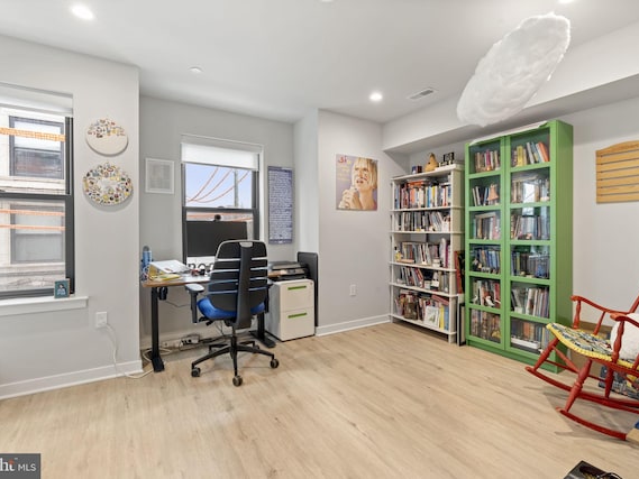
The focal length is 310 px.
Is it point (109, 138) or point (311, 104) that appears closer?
point (109, 138)

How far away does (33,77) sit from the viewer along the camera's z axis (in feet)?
7.53

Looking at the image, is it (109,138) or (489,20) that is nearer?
(489,20)

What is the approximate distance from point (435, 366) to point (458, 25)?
2.63 m

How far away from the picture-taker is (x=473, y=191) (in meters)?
3.23

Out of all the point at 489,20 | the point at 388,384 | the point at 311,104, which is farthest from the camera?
the point at 311,104

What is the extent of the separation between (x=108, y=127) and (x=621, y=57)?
373cm

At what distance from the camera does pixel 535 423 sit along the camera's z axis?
74.8 inches

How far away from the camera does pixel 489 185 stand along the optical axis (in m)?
3.15

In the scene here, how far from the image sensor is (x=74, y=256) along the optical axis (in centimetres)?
244

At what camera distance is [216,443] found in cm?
175

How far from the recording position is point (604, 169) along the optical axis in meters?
2.52

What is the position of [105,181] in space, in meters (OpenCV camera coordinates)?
(-1.70, -0.46, 2.50)

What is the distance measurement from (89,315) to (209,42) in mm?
2279

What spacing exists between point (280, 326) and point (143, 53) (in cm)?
272

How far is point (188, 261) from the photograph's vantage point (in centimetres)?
333

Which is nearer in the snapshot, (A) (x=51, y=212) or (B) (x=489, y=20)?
(B) (x=489, y=20)

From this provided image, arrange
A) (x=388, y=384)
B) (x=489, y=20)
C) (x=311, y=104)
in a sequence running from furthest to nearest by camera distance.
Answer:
(x=311, y=104) → (x=388, y=384) → (x=489, y=20)

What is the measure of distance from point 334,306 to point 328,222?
0.99 meters

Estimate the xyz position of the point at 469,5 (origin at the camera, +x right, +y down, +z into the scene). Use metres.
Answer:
(0.91, -1.42, 1.88)

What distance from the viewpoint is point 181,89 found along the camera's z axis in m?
3.03

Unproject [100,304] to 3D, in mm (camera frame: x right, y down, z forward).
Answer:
(-1743, 519, 2508)

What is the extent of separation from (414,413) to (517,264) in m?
1.75
